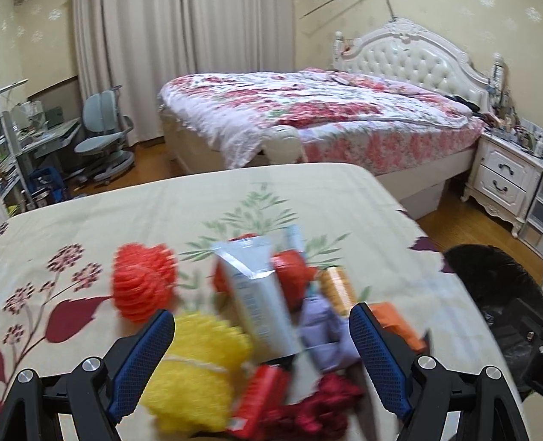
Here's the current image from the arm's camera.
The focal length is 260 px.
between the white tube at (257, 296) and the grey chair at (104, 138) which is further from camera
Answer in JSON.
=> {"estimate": "grey chair"}
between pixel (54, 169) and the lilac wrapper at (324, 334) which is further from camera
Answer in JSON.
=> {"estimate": "pixel (54, 169)"}
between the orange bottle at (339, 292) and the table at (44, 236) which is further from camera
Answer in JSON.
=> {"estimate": "table"}
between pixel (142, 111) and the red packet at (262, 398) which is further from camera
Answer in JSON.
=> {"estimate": "pixel (142, 111)"}
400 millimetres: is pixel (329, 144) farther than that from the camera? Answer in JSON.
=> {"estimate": true}
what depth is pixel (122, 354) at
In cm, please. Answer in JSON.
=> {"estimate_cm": 7.2}
